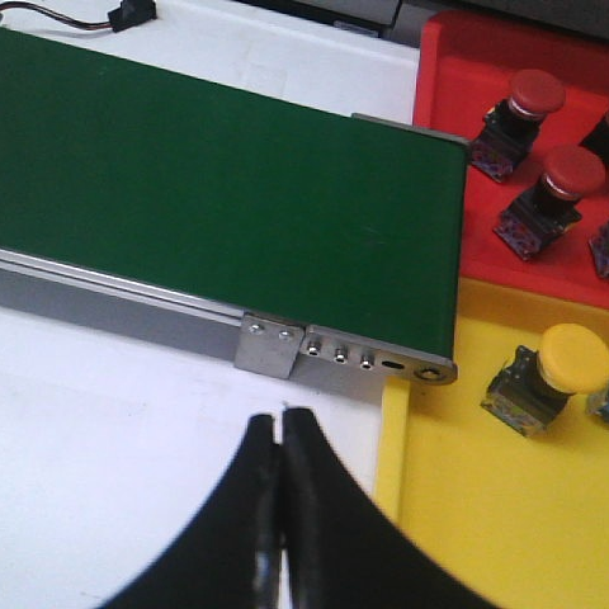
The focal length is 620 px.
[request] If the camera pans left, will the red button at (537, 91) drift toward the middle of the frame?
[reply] no
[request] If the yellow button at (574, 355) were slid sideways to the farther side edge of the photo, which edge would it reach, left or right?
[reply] left
